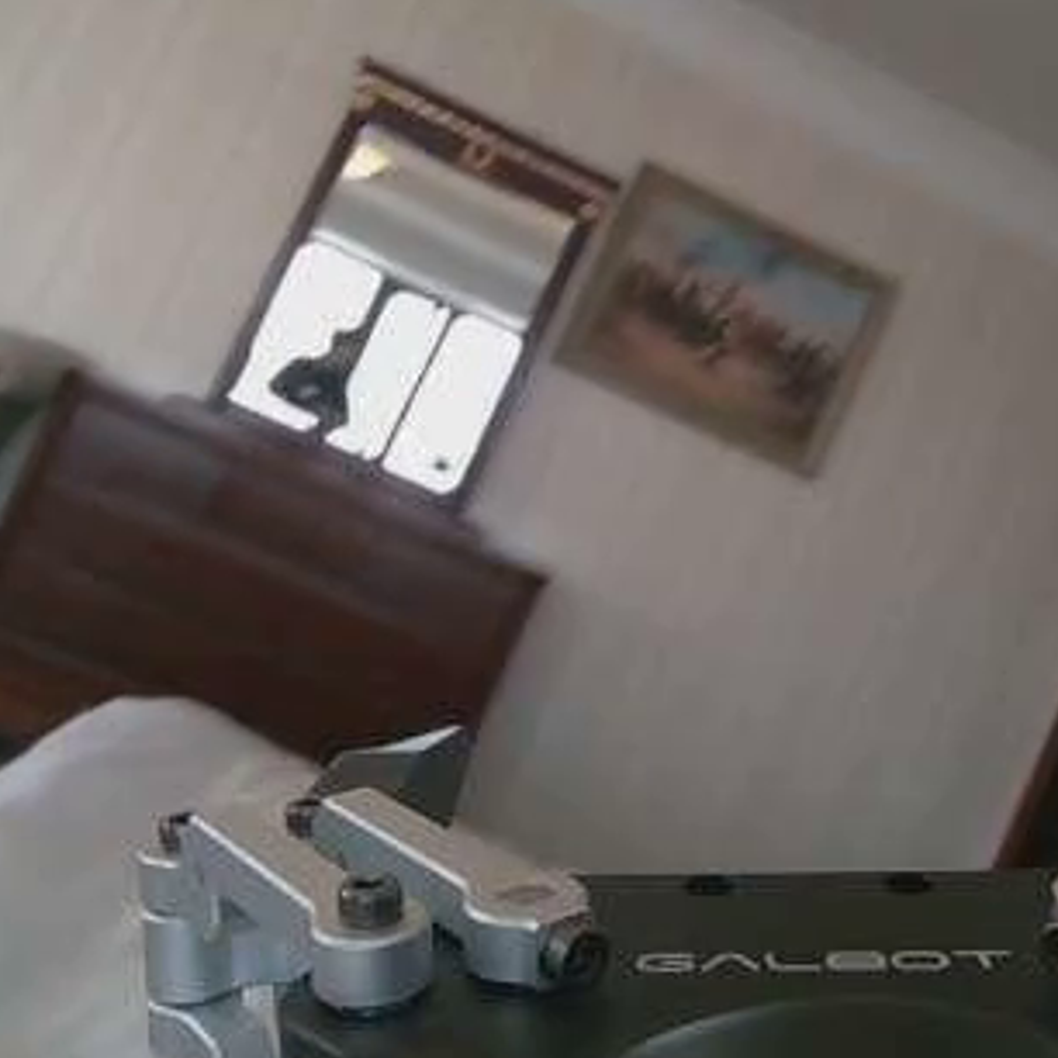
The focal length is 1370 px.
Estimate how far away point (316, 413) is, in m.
3.52
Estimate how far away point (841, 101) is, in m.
3.82
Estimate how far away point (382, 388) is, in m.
3.56
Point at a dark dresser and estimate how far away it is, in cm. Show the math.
Location: (184, 548)
Edge pixels: (18, 492), (483, 705)
Size in the image = √((483 − 18)² + (705 − 492)²) = 511 px
True size ≈ 111.9 cm
Distance = focal length × true size / size in the image = 1370 × 111.9 / 511 = 300.0 cm
